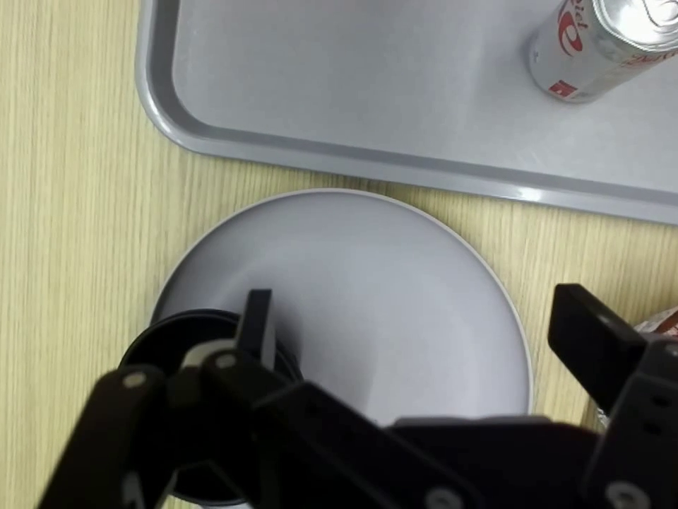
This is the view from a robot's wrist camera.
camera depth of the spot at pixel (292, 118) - 0.35 m.
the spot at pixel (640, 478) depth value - 0.07 m.
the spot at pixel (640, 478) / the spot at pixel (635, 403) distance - 0.02 m.
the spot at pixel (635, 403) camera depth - 0.09 m.
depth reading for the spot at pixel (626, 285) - 0.34 m.
